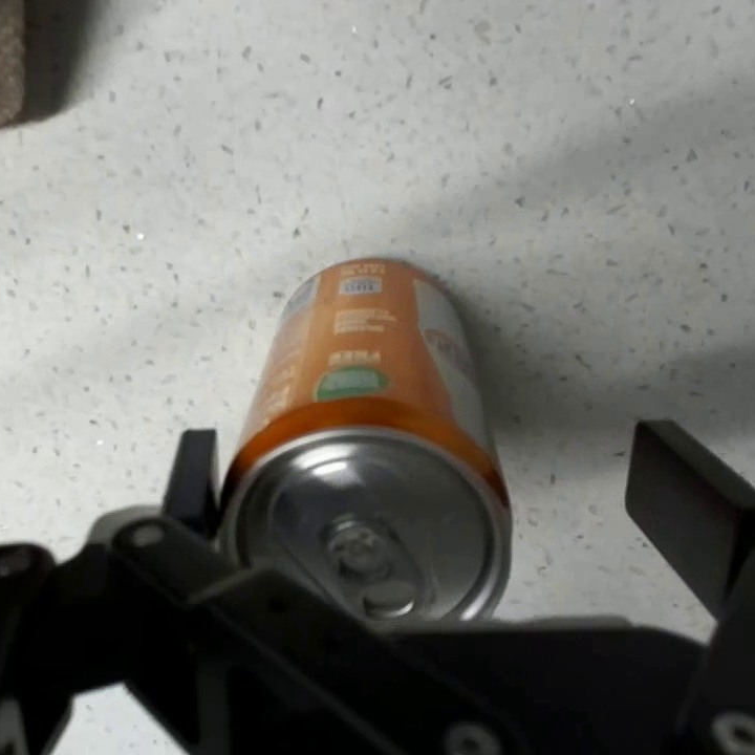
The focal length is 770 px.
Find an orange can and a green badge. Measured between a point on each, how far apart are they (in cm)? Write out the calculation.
Orange can: at (364, 491), depth ≈ 13.7 cm
Green badge: at (354, 381), depth ≈ 14.7 cm
Difference across the image ≈ 2.0 cm
Depth difference = 14.7 - 13.7 = 1.0 cm
Total distance = √(difference across the image² + depth difference²) = √(2.0² + 1.0²) = 2.2 cm
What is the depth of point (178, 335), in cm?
24.3
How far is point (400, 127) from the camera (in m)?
0.209
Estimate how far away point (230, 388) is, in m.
0.249
